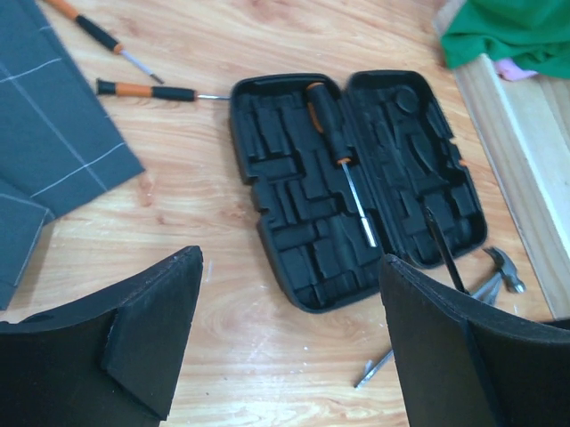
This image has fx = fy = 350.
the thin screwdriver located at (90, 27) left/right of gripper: left
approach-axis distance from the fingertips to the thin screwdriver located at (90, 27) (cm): 27
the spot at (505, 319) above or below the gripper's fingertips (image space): below
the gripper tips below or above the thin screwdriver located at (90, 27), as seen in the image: below
